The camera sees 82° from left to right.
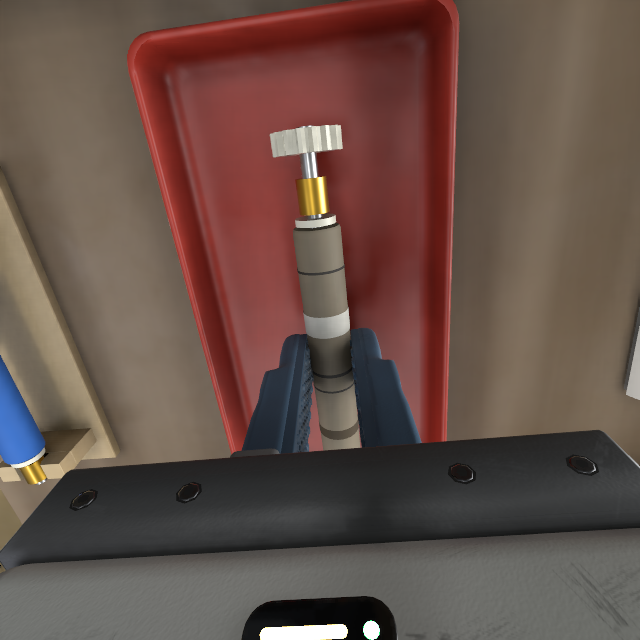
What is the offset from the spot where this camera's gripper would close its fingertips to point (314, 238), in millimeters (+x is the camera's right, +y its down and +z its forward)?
(-7, -42, -34)

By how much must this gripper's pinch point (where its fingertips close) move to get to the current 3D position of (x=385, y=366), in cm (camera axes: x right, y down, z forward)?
(1.7, 0.2, -3.8)

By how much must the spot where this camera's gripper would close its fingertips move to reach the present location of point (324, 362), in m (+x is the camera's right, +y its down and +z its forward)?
(-0.003, 0.004, -0.014)

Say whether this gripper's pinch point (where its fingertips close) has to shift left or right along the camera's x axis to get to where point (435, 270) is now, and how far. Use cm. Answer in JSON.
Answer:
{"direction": "right", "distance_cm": 4.6}

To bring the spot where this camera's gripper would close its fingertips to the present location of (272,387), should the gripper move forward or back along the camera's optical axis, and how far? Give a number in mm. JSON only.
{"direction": "back", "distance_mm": 41}

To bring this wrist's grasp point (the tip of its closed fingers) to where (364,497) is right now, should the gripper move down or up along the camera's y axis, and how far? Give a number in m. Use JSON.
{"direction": "down", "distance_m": 0.017}

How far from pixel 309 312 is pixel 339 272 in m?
0.020

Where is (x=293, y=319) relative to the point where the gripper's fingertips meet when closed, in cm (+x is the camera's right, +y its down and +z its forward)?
(-1.8, -1.4, 2.3)

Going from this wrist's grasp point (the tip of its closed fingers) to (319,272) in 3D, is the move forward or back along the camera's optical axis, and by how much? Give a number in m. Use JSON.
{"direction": "back", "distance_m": 0.029}

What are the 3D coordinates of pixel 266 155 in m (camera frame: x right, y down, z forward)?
(-0.023, -0.070, 0.157)

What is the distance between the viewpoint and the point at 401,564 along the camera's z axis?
52mm

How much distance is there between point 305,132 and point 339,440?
12.4 cm

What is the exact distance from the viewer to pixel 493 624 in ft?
0.144

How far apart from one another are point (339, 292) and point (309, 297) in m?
0.012

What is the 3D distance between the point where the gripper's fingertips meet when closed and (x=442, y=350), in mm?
50

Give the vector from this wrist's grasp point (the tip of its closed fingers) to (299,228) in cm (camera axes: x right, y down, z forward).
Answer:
(-1.3, -4.8, -2.7)

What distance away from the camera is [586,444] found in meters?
0.069

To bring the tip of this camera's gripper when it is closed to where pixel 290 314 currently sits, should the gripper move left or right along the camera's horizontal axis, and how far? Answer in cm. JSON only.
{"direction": "left", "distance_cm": 2.0}

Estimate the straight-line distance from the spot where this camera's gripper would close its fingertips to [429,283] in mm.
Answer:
57

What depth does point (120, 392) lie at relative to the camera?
0.213 meters
